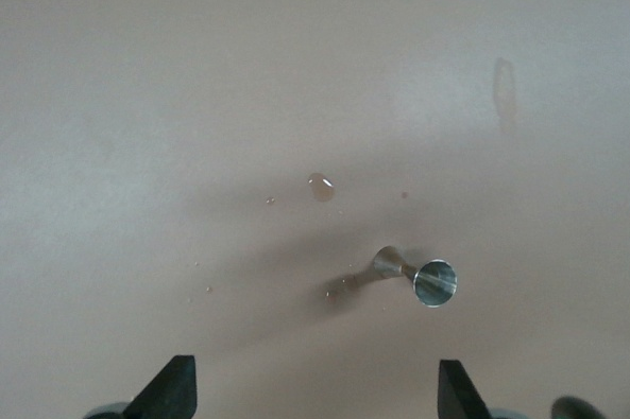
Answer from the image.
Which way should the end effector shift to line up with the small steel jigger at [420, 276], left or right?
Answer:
The small steel jigger at [420, 276]? right.
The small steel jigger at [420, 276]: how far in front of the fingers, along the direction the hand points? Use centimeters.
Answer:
About 26.1 cm.
